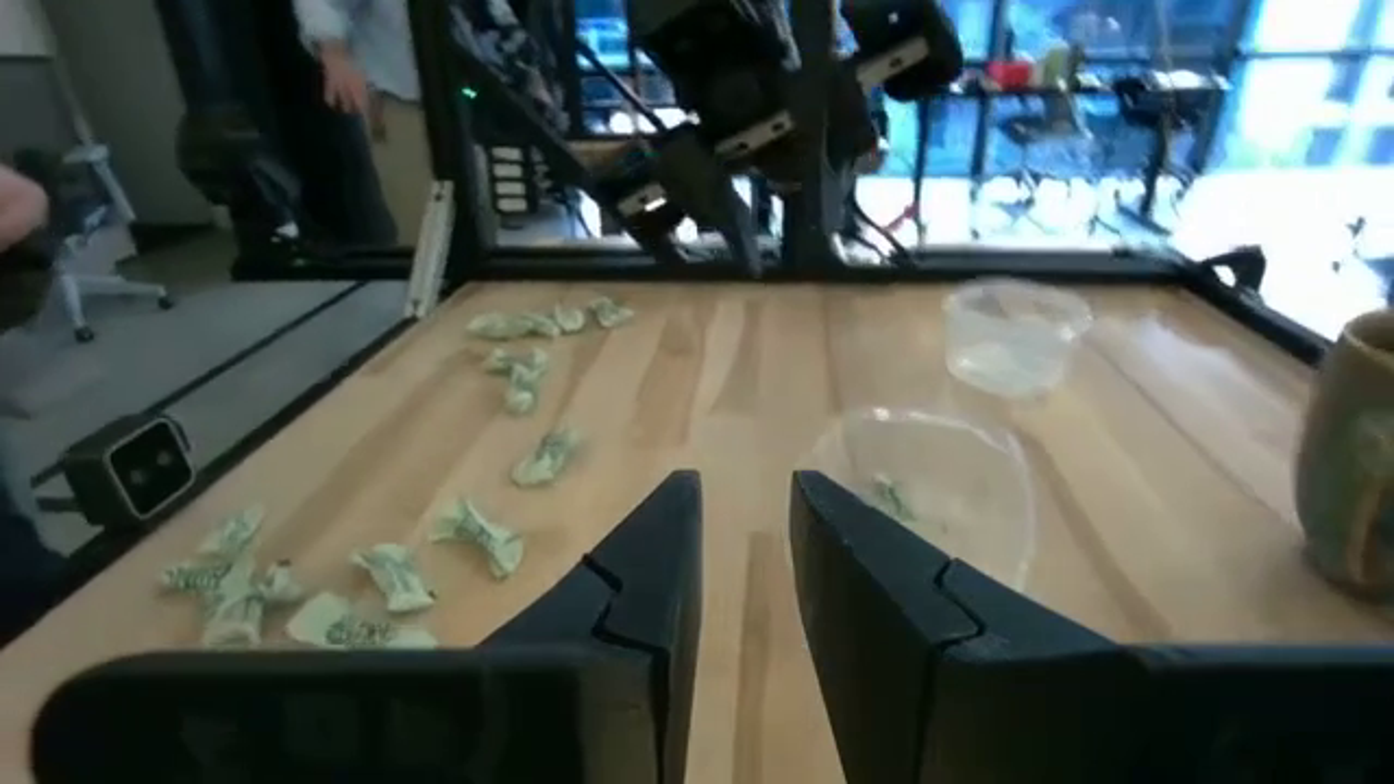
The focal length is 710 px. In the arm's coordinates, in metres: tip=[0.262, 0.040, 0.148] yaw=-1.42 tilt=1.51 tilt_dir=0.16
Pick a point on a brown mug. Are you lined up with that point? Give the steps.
Brown mug: at (1347, 436)
Where the gripper would land, going straight down: below the image
Error right in the image ~ 0.250 m
Error up in the image ~ 0.162 m
Image right, in the arm's axes = (cos(yaw), sin(yaw)) = (cos(-1.42), sin(-1.42)) = (0.150, -0.989)
Image up, in the arm's axes = (-sin(yaw), cos(yaw)) = (0.989, 0.150)
Move = error right * image right + error up * image up = 0.250 * (0.150, -0.989) + 0.162 * (0.989, 0.150) = (0.198, -0.223) m
Target = tip + move = (0.262, 0.040) + (0.198, -0.223) = (0.460, -0.183) m
Length of the move = sqrt(0.198**2 + (-0.223)**2) = 0.298 m
Lined up (within 0.02 m)? 0.298 >= 0.02, so no
